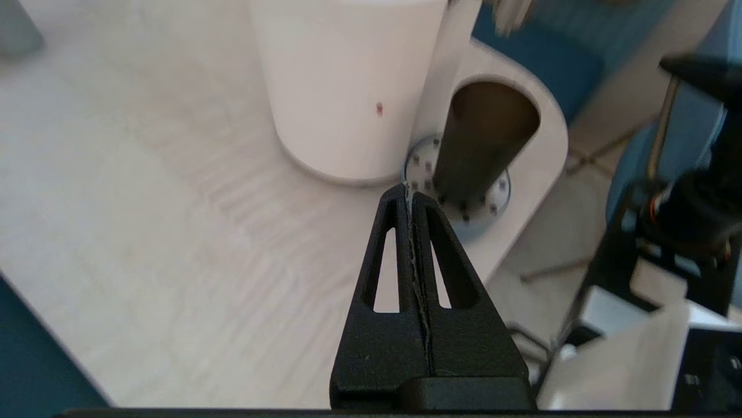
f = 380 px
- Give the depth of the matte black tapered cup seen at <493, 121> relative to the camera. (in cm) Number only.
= 36.2
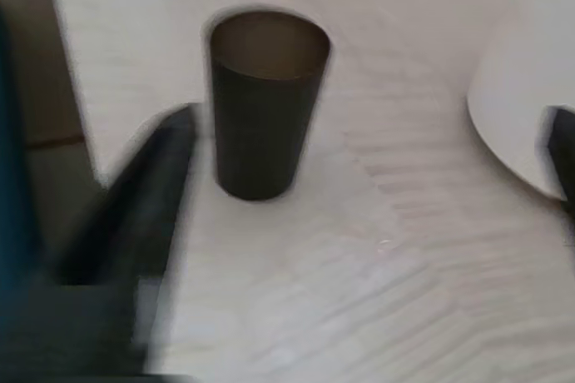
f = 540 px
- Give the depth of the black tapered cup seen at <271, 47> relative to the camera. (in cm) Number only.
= 35.0
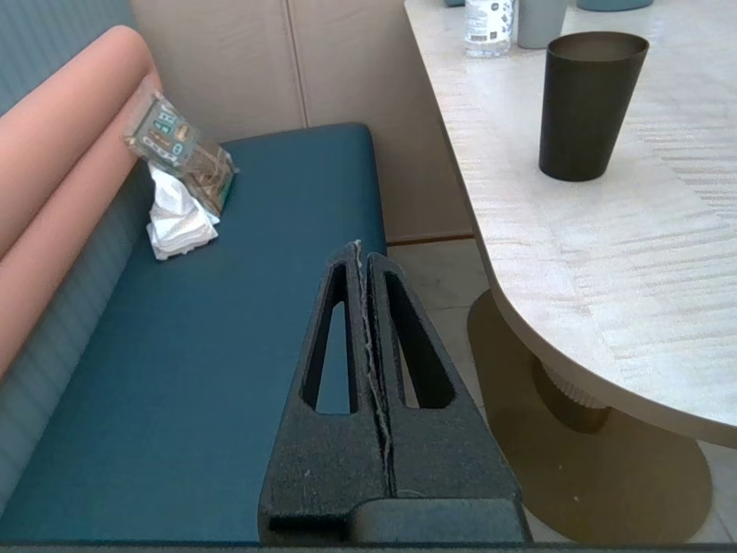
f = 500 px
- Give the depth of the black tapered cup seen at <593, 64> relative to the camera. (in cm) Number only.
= 39.4
